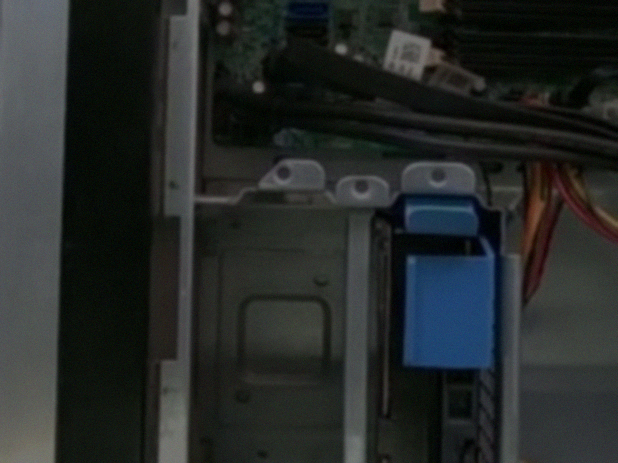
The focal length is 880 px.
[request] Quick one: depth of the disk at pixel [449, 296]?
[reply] It's about 0.205 m away.
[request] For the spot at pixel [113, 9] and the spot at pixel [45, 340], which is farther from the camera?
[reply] The spot at pixel [45, 340], I'd say.
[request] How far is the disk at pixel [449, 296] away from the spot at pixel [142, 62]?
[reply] Close to 0.087 m.
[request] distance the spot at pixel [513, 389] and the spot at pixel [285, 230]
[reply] About 0.162 m, straight-line.
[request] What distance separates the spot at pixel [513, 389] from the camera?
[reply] Depth: 0.218 m.
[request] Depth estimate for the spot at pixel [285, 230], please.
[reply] That's 0.363 m.
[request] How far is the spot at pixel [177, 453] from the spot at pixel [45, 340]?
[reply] Approximately 0.185 m.
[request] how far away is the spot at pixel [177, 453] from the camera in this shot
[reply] About 0.200 m.
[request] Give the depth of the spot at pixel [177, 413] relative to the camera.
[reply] The camera is 0.200 m from the spot at pixel [177, 413].
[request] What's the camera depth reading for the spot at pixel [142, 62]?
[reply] The depth is 0.190 m.
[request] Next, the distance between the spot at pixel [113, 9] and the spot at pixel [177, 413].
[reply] I'd say 0.090 m.
